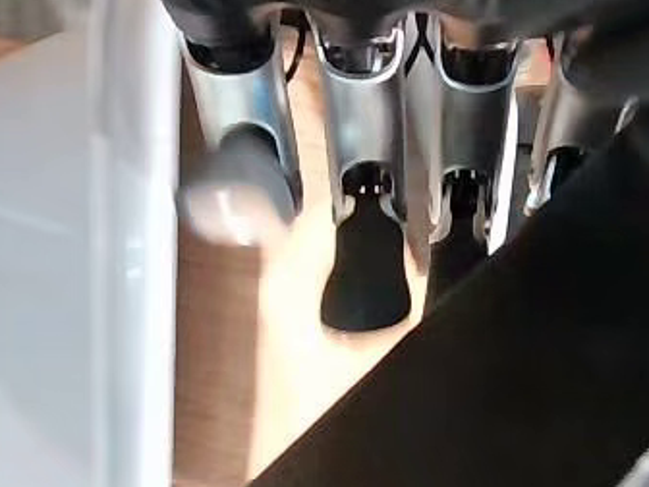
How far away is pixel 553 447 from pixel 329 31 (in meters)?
0.068

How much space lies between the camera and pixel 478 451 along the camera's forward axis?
7.7 centimetres

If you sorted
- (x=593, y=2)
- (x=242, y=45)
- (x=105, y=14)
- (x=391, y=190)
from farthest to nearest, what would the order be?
(x=105, y=14)
(x=391, y=190)
(x=242, y=45)
(x=593, y=2)

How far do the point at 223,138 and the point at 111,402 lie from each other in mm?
217

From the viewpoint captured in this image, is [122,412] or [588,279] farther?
[122,412]

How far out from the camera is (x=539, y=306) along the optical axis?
8.5cm

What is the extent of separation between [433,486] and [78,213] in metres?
0.276

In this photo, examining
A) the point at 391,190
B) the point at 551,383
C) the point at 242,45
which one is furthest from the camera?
the point at 391,190

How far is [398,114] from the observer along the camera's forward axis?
131 millimetres

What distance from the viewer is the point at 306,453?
83 millimetres

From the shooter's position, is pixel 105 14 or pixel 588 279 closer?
pixel 588 279

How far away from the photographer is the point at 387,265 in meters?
0.128

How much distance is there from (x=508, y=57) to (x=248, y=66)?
0.168 ft

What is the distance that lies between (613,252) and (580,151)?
0.041m

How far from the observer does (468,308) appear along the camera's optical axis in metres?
0.089

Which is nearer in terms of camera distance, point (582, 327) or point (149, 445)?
point (582, 327)

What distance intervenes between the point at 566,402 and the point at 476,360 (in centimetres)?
1.4

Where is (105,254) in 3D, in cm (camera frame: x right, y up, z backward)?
(-10.0, -0.6, -29.1)

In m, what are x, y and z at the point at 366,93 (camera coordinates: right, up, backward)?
(0.009, 0.031, -0.125)

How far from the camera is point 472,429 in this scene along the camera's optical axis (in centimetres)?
7.9

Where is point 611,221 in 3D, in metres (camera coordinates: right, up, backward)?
(0.044, 0.004, -0.083)

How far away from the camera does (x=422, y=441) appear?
3.15 inches

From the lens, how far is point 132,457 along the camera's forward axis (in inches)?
11.49
